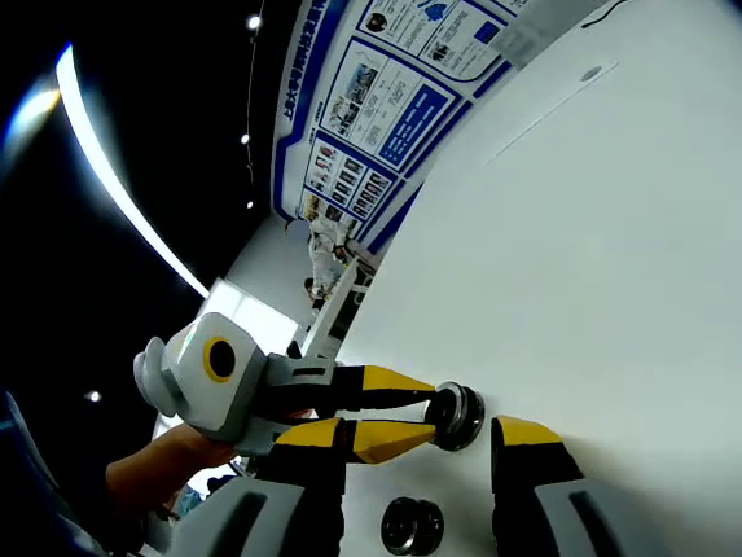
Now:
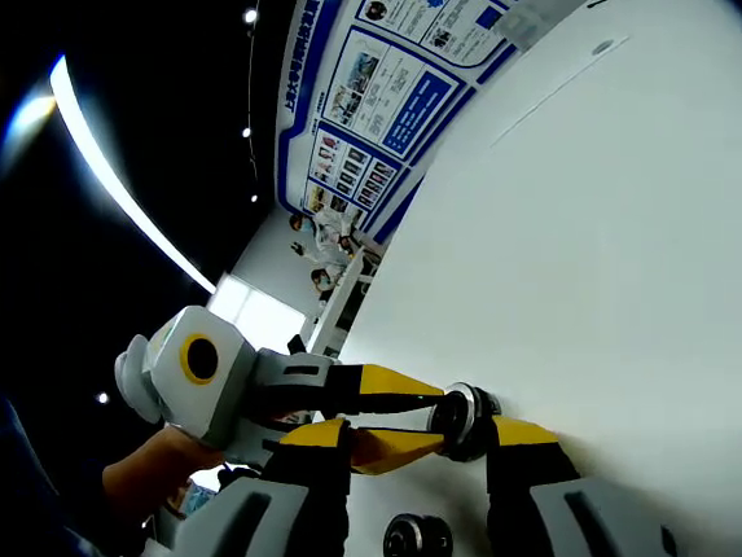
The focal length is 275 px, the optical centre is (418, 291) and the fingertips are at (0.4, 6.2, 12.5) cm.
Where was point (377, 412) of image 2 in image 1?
[376, 408]
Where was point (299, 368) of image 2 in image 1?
[306, 370]
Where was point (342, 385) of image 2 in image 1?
[346, 383]
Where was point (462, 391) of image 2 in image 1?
[452, 389]
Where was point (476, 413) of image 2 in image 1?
[463, 408]
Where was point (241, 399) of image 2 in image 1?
[253, 398]
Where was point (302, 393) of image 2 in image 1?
[311, 391]
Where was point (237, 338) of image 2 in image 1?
[250, 342]
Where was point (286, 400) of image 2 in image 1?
[295, 398]
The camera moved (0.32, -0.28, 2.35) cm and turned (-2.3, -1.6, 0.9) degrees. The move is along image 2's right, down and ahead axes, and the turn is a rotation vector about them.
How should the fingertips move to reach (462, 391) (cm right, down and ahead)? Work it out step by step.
Match in image 1: (452, 389)
Lens distortion: too large to triangulate
Depth by eye ≈ 13.4 cm
Right of the camera ≈ 2.3 cm
Down from the camera ≈ 5.2 cm
Offset = (right, down, depth) - fingertips = (2.3, 5.2, 13.4) - (0.4, 6.2, 12.5) = (1.9, -1.0, 0.9) cm
Between the fingers? maybe
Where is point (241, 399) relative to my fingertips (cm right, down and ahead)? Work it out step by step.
Match in image 1: (253, 398)
Lens distortion: too large to triangulate
Depth by eye ≈ 14.1 cm
Right of the camera ≈ -11.5 cm
Down from the camera ≈ 7.0 cm
Offset = (right, down, depth) - fingertips = (-11.5, 7.0, 14.1) - (0.4, 6.2, 12.5) = (-11.9, 0.8, 1.6) cm
Between the fingers? no
